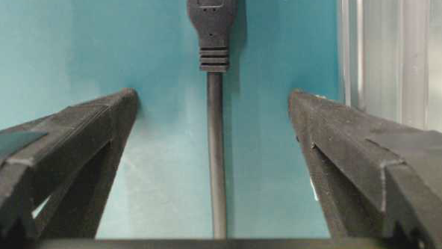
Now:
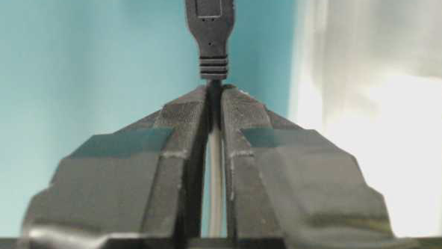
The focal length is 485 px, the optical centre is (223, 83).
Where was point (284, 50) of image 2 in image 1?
[332, 38]
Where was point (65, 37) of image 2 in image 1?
[51, 44]
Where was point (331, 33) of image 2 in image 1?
[397, 9]
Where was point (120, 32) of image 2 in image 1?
[119, 33]
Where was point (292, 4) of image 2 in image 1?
out of view
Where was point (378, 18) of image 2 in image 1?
out of view
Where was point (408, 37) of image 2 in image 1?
out of view
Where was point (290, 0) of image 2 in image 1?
out of view
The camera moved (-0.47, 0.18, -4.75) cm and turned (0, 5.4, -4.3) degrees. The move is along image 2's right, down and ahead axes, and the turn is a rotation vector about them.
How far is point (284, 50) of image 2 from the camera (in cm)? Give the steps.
In image 1: (332, 38)
Lens distortion: small
Without the rotation = (332, 38) rotated by (0, -5.4, 4.3) degrees = (288, 45)
Parallax in y = 45 - 50 = -5 px, too small to triangulate
Estimated depth ≈ 20.5 cm
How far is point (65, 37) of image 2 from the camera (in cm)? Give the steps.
In image 1: (51, 44)
Lens distortion: small
Without the rotation = (51, 44) rotated by (0, -5.4, 4.3) degrees = (1, 27)
Parallax in x = 1 - 65 = -64 px
Pixels from centre = 1 - 223 = -222 px
Depth = (focal length * move right - pixels from centre * move ahead) / parallax = (485 * (-0.47) - (-222) * (-4.75)) / (-64) = (-227.95 - 1054.5) / (-64) = -1282.45 / (-64) = 20.0 cm
